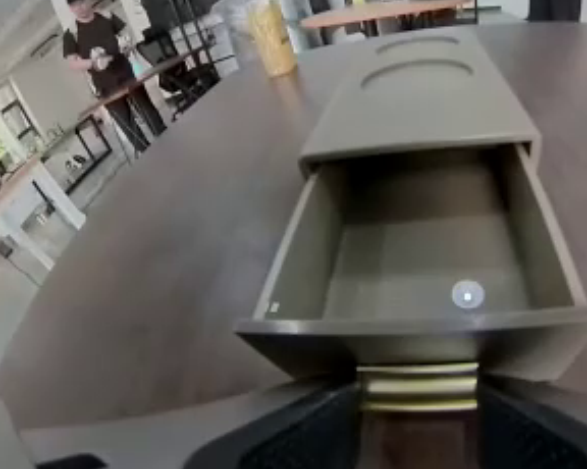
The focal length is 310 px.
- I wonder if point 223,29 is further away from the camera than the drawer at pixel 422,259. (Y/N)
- Y.
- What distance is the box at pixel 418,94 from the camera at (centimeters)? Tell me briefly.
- The box at pixel 418,94 has a depth from the camera of 14.0cm.
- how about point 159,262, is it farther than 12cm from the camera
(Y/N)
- Y.
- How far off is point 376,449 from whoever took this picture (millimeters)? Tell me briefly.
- The z-distance from the camera to point 376,449 is 104mm.
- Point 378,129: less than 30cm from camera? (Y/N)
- Y.
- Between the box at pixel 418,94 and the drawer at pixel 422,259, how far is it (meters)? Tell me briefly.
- The straight-line distance between the drawer at pixel 422,259 and the box at pixel 418,94 is 0.085m.
